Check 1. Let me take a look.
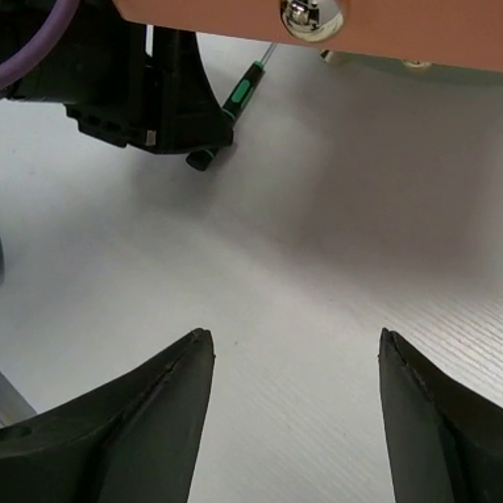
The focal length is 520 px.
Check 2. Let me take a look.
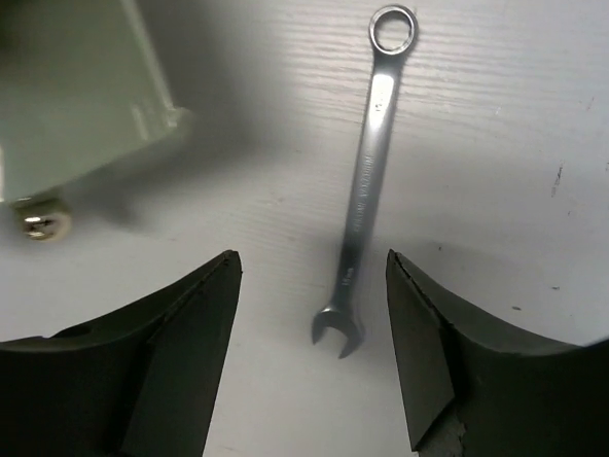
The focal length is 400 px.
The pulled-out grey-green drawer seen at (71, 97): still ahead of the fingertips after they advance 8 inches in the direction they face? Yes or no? no
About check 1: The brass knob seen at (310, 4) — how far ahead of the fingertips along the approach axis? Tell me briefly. Around 3.3 inches forward.
